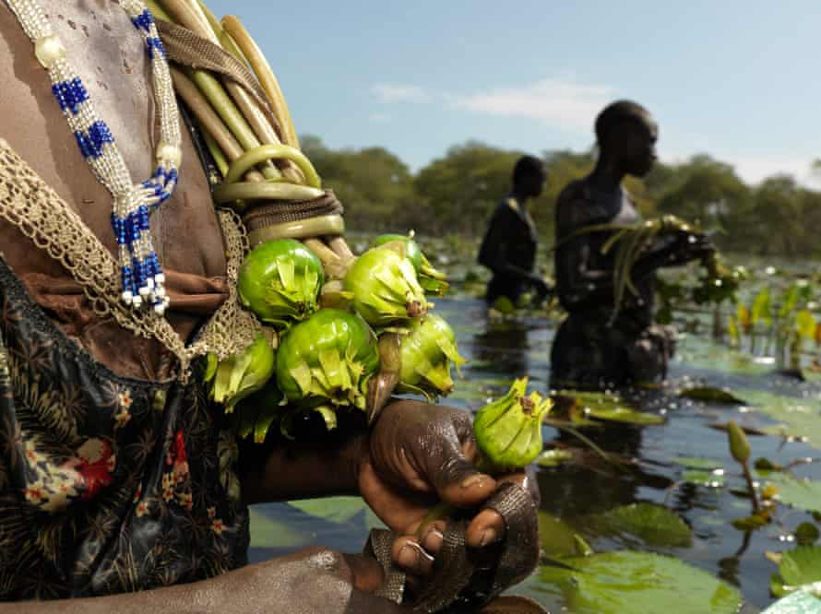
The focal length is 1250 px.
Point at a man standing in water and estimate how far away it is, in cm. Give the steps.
Location: (592, 269)
Opposite edges: (603, 385), (620, 100)
Apparent span = √((620 - 603)² + (385 - 100)²) = 286 px
True span ≈ 81.2 cm
Depth = focal length · true span / apparent span = 1250 · 81.2 / 286 = 354.9 cm
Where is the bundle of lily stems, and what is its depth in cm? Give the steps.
Location: (645, 241)
Opposite edges: (578, 231), (739, 281)
Apparent span = √((739 - 578)² + (281 - 231)²) = 169 px
True span ≈ 46.5 cm
Depth = focal length · true span / apparent span = 1250 · 46.5 / 169 = 343.9 cm
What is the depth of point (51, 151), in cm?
133.1
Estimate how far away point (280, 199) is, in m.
1.434
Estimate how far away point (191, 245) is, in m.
1.401
